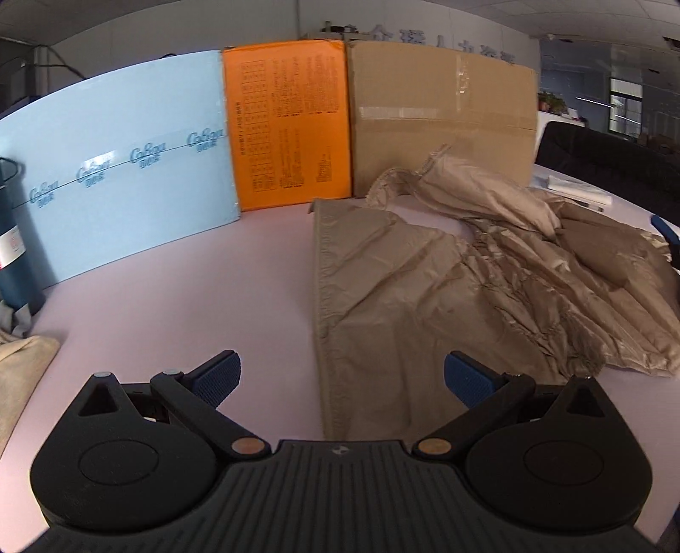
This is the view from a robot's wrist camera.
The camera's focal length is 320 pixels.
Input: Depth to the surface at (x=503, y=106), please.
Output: 504 mm
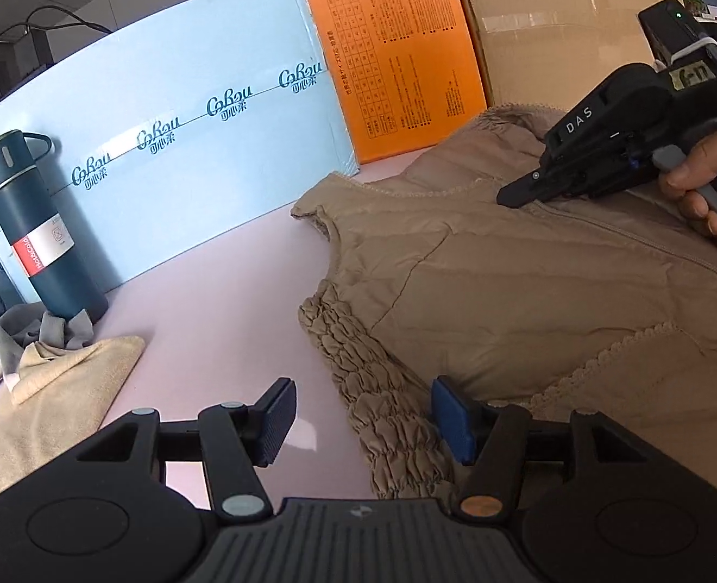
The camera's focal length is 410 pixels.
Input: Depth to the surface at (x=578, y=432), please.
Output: 79 mm
